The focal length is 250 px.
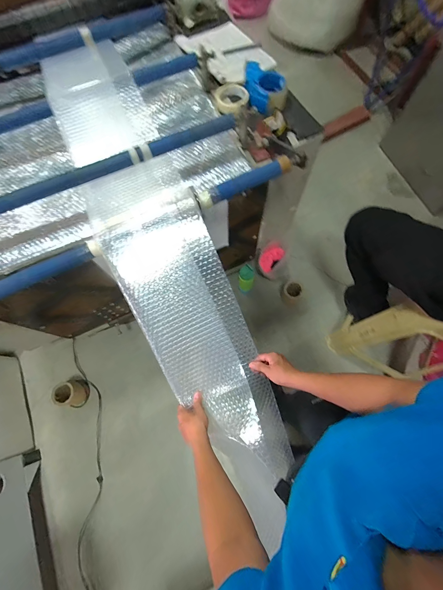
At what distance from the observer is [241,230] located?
931 millimetres

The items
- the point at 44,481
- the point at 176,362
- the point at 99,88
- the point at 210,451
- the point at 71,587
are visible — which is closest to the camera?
the point at 210,451

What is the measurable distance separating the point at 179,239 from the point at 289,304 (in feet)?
2.94

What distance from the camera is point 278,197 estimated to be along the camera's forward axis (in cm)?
90.0

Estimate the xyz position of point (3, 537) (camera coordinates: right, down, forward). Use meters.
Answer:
(-0.782, 0.872, 0.911)

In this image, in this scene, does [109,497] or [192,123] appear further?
[109,497]

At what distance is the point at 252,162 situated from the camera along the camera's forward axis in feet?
2.38

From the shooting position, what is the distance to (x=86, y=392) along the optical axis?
1222 millimetres

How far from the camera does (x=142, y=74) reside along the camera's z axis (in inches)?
31.90

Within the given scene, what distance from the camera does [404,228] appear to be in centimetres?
72.8

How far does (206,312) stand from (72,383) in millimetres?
959

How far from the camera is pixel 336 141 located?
1.63 meters

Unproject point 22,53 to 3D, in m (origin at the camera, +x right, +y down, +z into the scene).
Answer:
(-0.646, -0.787, 0.827)

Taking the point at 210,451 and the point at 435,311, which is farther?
the point at 435,311

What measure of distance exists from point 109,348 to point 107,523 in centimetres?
73.8

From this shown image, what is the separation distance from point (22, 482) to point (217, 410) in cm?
106.2

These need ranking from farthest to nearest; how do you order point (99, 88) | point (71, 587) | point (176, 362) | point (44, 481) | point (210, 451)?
point (44, 481) → point (71, 587) → point (99, 88) → point (176, 362) → point (210, 451)

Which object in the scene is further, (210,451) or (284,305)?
(284,305)

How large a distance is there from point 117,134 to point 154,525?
1.48 m

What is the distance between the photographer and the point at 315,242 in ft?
4.72

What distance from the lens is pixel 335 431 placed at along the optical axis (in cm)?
38.8

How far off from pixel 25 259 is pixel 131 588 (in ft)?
4.36

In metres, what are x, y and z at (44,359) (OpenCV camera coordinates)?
(-0.881, 0.321, 1.266)
